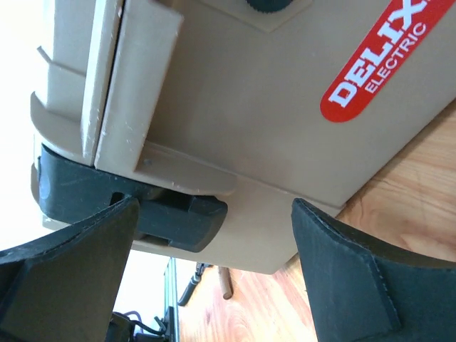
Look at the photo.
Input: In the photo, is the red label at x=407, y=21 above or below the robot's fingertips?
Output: In the photo, the red label at x=407, y=21 is above the robot's fingertips.
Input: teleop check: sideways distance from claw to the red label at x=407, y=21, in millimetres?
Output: Roughly 92mm to the right for the red label at x=407, y=21.
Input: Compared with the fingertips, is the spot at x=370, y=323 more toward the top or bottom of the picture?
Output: The spot at x=370, y=323 is closer to the bottom edge than the fingertips.
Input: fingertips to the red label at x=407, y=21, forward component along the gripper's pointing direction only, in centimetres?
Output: I'd say 5.5cm.
